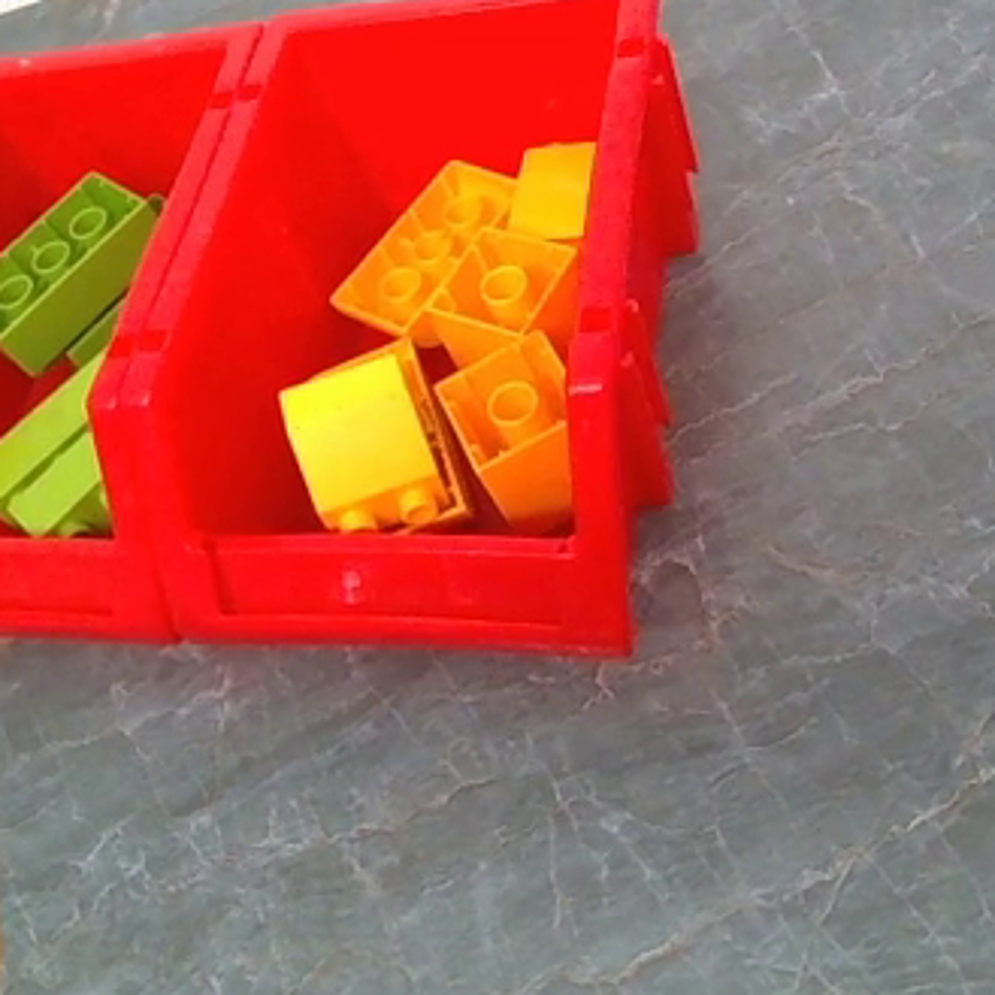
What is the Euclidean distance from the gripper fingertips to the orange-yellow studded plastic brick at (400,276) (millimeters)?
285
